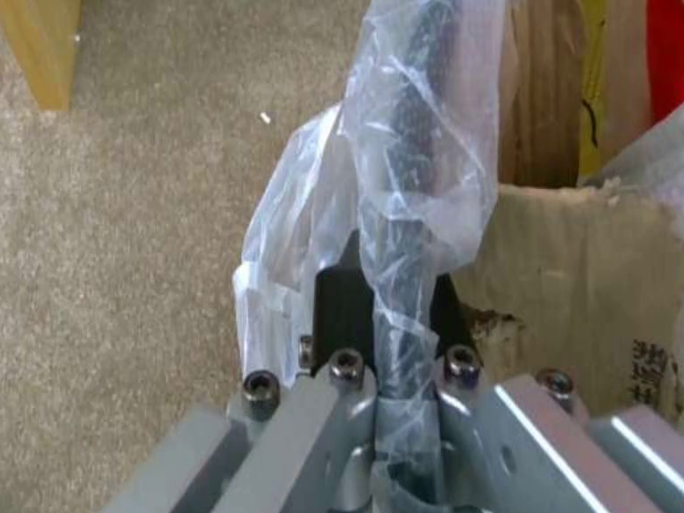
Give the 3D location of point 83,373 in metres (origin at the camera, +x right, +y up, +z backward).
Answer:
(-0.200, -0.068, -0.328)

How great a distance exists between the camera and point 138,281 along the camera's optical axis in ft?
1.171

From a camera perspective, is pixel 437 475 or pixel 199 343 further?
pixel 199 343

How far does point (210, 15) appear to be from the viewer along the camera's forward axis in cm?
45.7

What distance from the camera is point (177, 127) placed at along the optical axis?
40.9 cm

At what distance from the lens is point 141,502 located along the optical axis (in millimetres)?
67

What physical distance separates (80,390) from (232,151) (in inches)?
7.89

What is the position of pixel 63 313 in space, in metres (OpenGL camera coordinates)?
(-0.222, -0.034, -0.338)

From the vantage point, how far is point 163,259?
0.367 m

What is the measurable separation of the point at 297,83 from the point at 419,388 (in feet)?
1.282

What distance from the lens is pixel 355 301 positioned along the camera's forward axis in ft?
0.389

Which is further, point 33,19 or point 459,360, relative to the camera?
point 33,19

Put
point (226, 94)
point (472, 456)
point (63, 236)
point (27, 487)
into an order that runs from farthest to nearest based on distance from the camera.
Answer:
point (226, 94), point (63, 236), point (27, 487), point (472, 456)

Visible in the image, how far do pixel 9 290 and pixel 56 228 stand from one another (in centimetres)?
5.0

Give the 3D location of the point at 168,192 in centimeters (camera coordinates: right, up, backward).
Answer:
(-15.7, 4.4, -38.6)

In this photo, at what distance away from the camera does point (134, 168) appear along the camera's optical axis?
38.7 cm

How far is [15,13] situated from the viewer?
0.319m

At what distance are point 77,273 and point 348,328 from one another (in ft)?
1.059

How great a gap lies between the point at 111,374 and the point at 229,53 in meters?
0.263

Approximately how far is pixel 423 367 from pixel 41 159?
400mm

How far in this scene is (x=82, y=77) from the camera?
405mm

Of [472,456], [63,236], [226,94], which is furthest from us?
[226,94]

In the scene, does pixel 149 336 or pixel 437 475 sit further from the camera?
pixel 149 336
